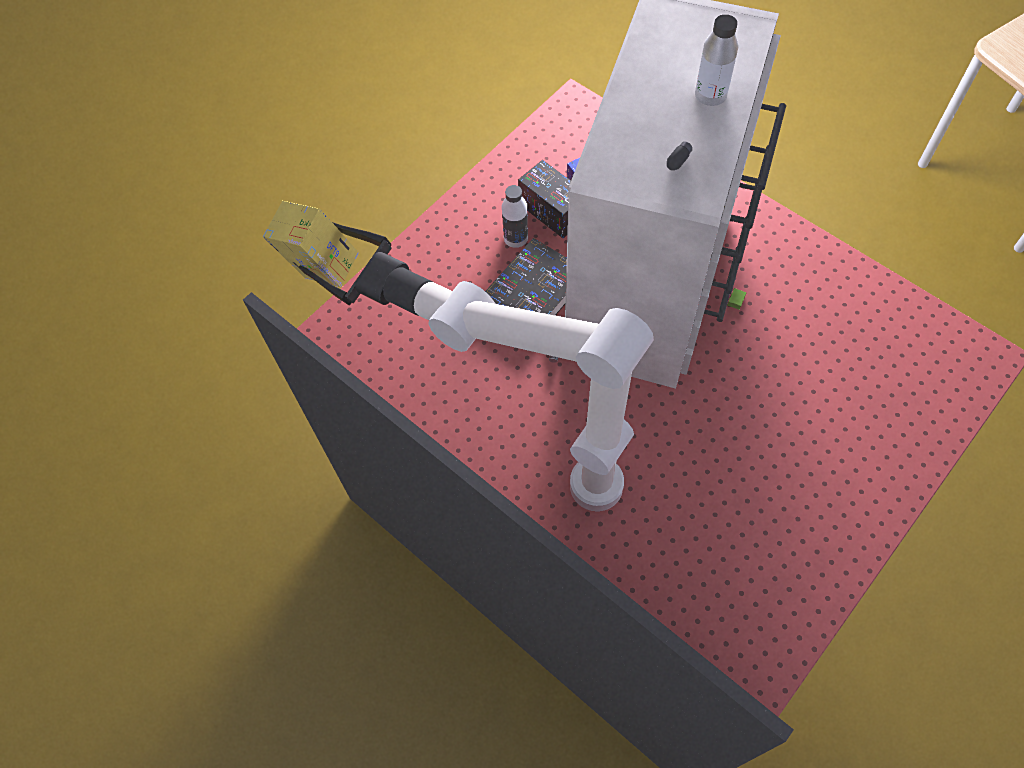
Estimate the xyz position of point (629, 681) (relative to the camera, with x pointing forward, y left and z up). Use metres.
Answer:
(1.648, -0.206, -0.521)

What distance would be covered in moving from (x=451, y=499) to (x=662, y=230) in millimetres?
586

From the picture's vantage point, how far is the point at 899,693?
2165 mm

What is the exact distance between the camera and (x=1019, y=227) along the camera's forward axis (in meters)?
2.74

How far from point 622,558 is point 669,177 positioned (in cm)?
61.3

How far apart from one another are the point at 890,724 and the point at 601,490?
3.669 feet

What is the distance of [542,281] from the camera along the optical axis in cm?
173.0

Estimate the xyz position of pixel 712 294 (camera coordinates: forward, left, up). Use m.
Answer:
(1.740, -0.371, 0.166)

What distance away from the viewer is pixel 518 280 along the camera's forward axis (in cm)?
173.3

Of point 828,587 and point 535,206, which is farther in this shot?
point 535,206

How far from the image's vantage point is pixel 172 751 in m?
2.16

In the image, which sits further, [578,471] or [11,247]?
[11,247]

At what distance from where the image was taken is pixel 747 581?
149.4 centimetres

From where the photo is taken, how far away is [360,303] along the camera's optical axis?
69.22 inches

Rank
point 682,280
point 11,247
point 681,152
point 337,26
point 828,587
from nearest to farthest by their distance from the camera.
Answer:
point 681,152 < point 682,280 < point 828,587 < point 11,247 < point 337,26

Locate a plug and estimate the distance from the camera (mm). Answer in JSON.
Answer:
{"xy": [679, 156], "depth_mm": 1268}

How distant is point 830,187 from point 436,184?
46.96 inches

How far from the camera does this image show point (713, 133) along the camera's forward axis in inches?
51.59

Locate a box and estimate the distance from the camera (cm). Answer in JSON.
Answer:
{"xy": [547, 196], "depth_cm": 176.1}
